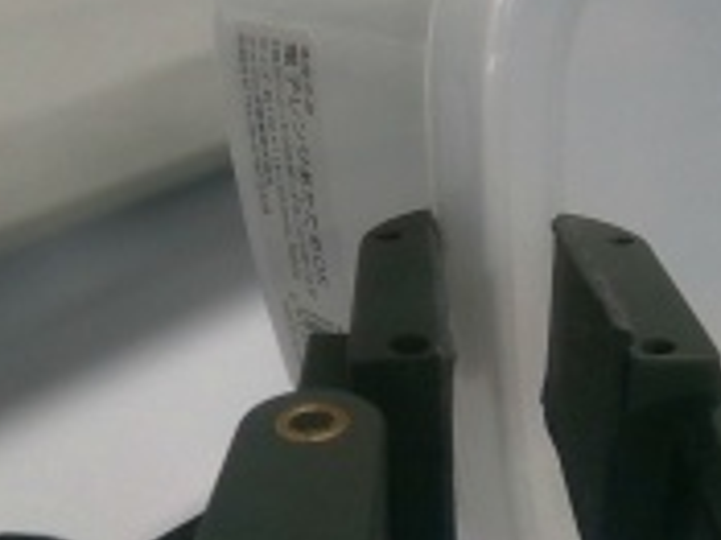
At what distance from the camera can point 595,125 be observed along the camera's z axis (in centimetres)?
14.1

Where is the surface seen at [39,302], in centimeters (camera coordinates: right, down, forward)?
(-8.4, 0.9, 24.2)

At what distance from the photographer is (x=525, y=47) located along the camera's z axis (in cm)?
10.7

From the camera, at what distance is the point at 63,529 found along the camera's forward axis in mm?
209

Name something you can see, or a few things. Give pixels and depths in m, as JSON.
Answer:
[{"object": "white container", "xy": [632, 129], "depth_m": 0.150}]

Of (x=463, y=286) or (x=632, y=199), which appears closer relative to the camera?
(x=463, y=286)

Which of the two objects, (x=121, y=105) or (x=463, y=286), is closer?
(x=463, y=286)

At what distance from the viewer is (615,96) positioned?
0.470ft

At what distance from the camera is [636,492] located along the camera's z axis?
81mm

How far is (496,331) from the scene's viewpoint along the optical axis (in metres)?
0.117

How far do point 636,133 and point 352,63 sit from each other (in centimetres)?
5.3

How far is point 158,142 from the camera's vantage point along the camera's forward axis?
266mm

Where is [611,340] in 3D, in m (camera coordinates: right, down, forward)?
(0.024, 0.007, 0.084)

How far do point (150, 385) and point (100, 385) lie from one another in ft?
0.040

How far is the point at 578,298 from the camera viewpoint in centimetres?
9.6

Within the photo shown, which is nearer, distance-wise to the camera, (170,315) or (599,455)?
(599,455)

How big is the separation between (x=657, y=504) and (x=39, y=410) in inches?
7.05

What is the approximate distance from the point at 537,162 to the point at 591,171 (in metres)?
0.036
